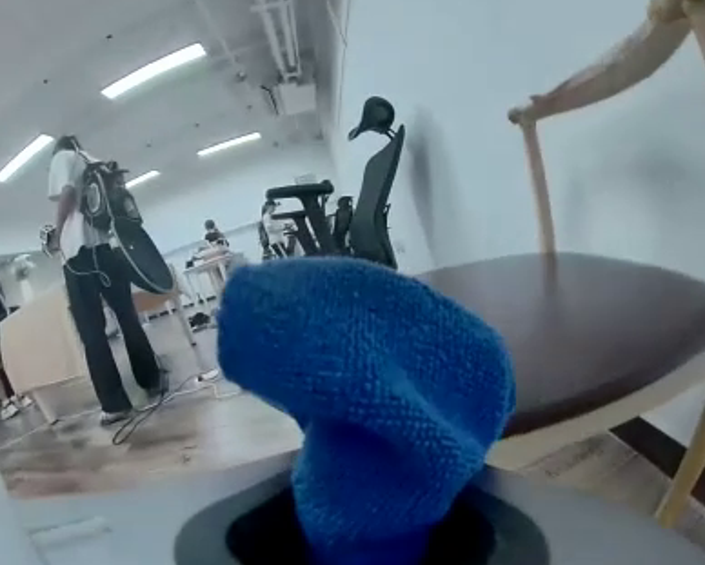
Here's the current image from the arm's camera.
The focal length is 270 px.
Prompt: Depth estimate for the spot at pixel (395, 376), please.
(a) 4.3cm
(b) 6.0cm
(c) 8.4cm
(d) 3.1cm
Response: b

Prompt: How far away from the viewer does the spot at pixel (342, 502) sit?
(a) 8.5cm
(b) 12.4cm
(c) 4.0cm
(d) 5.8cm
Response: d

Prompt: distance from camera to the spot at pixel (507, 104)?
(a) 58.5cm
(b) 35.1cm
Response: a

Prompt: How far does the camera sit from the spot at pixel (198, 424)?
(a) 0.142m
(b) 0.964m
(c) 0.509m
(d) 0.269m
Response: b

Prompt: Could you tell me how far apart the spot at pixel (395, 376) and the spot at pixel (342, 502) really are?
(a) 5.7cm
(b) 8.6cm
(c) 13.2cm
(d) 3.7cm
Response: d

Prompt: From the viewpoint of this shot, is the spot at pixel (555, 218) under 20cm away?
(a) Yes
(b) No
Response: b

